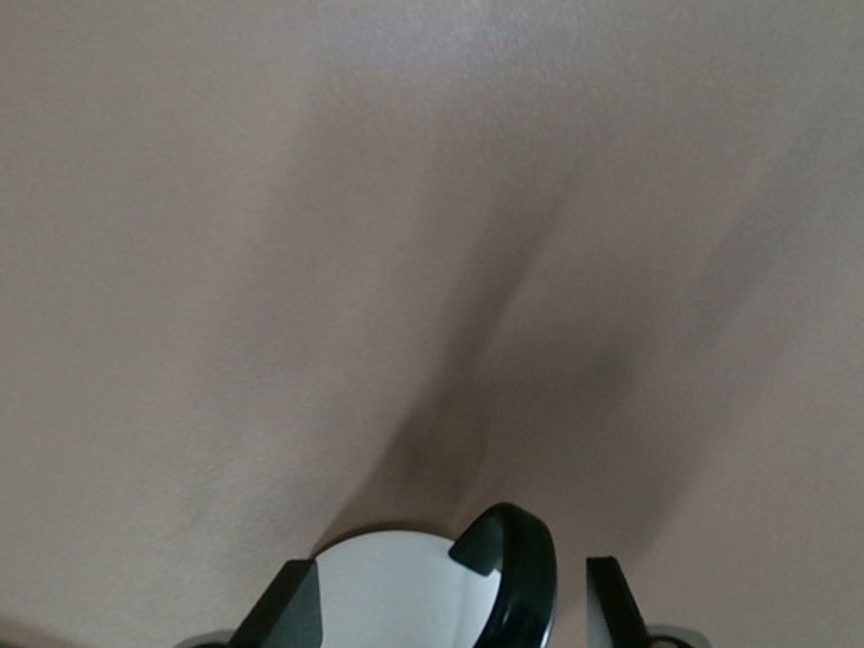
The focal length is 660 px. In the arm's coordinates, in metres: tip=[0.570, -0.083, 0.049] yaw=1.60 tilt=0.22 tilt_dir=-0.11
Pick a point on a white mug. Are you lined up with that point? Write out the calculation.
White mug: at (434, 645)
Spot straight below the gripper: (467, 467)
Offset right in the image ~ -0.007 m
Offset up in the image ~ -0.026 m
Image right, in the arm's axes = (cos(yaw), sin(yaw)) = (cos(1.60), sin(1.60)) = (-0.029, 1.000)
Image up, in the arm's axes = (-sin(yaw), cos(yaw)) = (-1.000, -0.029)
Move = offset right * image right + offset up * image up = -0.007 * (-0.029, 1.000) + (-0.026) * (-1.000, -0.029) = (0.026, -0.006) m
Target = tip + move = (0.570, -0.083) + (0.026, -0.006) = (0.596, -0.089) m
Length of the move = sqrt(0.026**2 + (-0.006)**2) = 0.027 m
Lined up (within 0.02 m)? 0.027 >= 0.02, so no
